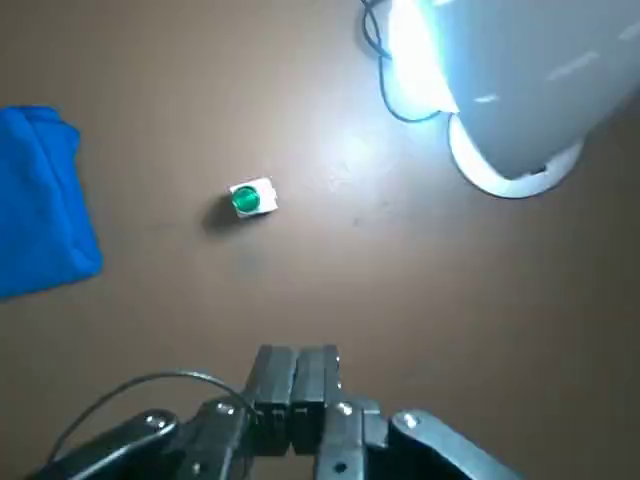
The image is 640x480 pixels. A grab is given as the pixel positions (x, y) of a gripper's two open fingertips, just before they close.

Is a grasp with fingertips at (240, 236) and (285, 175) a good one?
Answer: Yes

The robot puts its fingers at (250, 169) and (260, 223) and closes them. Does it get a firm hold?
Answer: Yes

